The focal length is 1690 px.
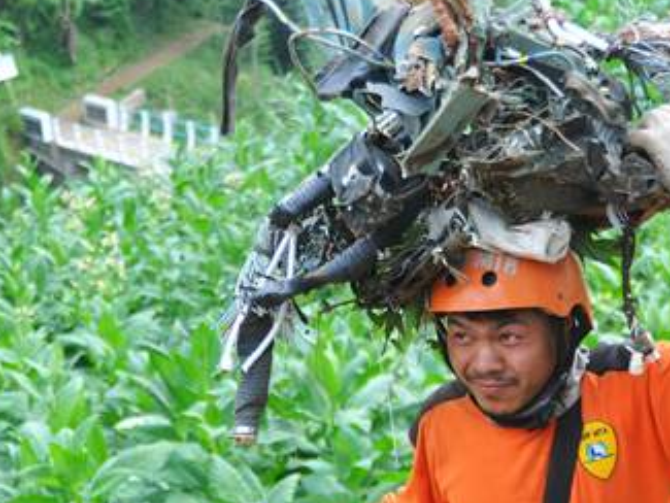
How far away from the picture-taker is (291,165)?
14155 millimetres

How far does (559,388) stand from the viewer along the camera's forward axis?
3.10 m

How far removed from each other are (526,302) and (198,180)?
1080 cm

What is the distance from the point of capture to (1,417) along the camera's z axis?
864 centimetres

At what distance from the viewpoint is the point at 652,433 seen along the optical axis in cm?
305

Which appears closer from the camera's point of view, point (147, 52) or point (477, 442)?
point (477, 442)

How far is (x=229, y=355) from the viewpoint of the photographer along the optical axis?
10.5 feet

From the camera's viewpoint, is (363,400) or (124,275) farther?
(124,275)

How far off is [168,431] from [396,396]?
3.43 ft

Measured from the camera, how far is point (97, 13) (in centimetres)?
4532

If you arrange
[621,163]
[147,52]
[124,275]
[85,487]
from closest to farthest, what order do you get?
[621,163], [85,487], [124,275], [147,52]

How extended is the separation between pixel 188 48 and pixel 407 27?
44554 mm

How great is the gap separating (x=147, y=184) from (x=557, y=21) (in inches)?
431

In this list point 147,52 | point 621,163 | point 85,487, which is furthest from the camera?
point 147,52

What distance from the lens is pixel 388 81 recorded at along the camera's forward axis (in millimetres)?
3114

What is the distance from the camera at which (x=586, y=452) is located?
119 inches

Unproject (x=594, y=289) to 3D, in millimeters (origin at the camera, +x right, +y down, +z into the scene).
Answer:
(1510, 221, 9752)

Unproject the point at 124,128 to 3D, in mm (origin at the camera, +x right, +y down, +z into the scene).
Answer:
(-4606, -2690, 37380)

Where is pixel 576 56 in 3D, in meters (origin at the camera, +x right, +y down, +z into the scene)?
(0.43, -0.35, 3.01)

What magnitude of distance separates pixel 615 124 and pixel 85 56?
4234 centimetres

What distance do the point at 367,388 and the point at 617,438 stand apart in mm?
4601

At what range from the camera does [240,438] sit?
317 centimetres
